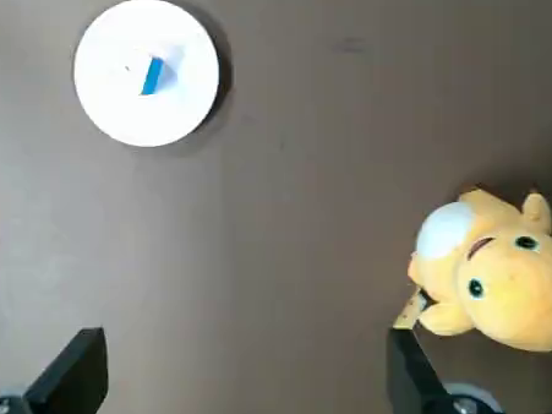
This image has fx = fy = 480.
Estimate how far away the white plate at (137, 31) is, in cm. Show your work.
True size ≈ 18.5 cm
Edges: (95, 21), (198, 124)
Apparent size = √((198 − 95)² + (124 − 21)²) = 146 px
Distance = focal length × true size ÷ apparent size = 480 × 18.5 ÷ 146 = 60.8 cm
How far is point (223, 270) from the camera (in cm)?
63.7
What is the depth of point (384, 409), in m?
0.646
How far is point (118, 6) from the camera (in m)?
0.597
